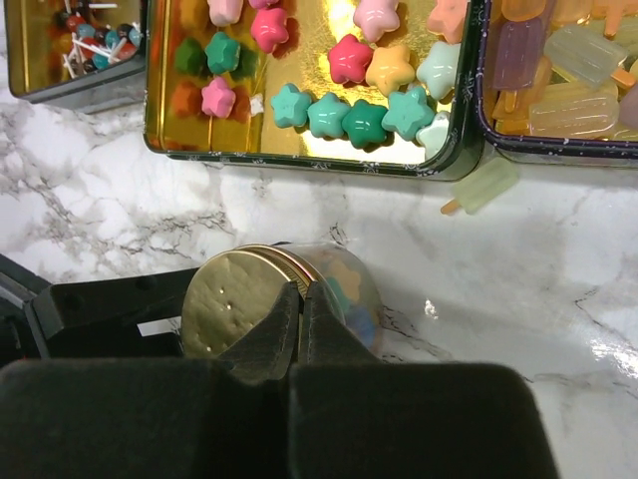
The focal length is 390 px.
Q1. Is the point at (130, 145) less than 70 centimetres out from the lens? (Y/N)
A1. Y

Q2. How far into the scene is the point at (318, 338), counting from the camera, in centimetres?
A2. 9.1 centimetres

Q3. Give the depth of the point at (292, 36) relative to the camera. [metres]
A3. 0.222 metres

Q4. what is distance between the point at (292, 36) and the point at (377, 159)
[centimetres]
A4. 9.0 centimetres

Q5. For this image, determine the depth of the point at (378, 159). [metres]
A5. 0.200 metres

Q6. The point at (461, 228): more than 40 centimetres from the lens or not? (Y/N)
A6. N

